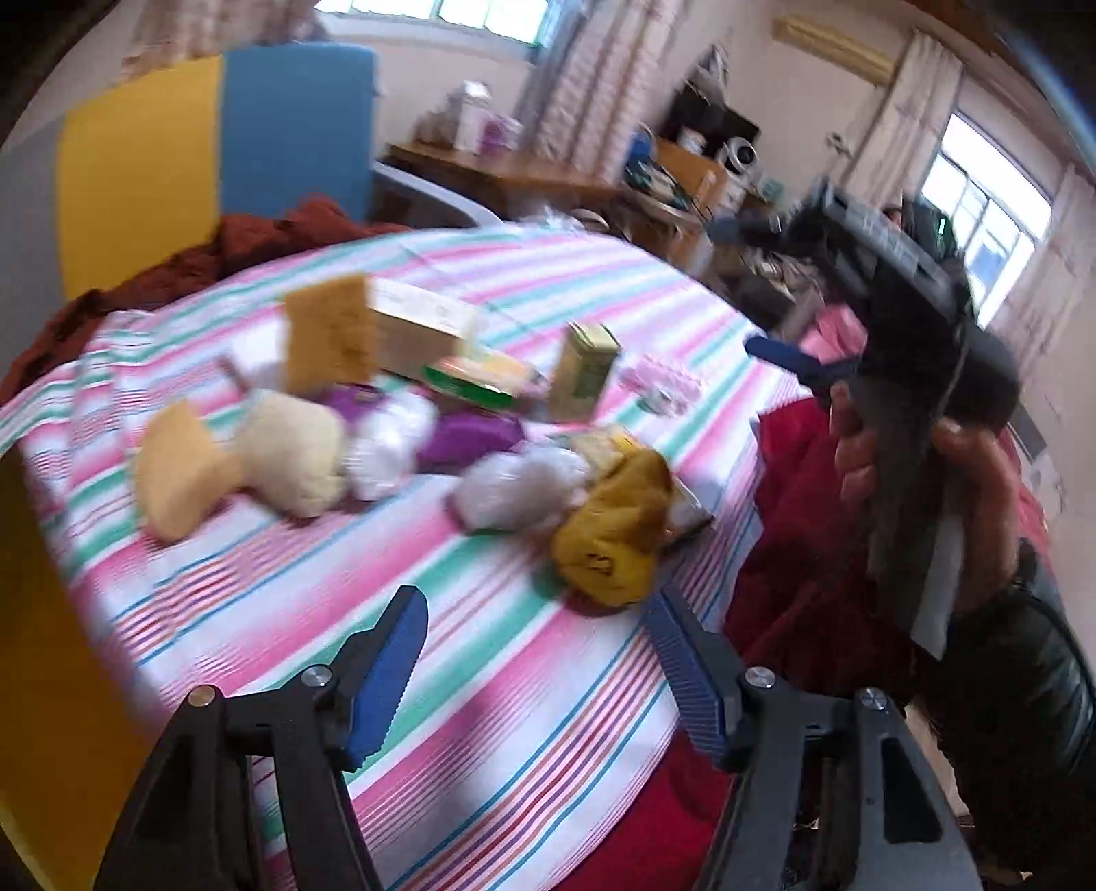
Q: Panning which way, left or right, would carry the red garment at pixel 801,521 out of view before it ever reaches the centre?
A: left
Q: A sideways reach starts at the purple wrapper and ends at the cream pouch. Which image direction is that, left or right?
A: left
Q: Which side of the cream pouch do I nudge, right or left, so it ends up closer to the middle of the image?
A: left
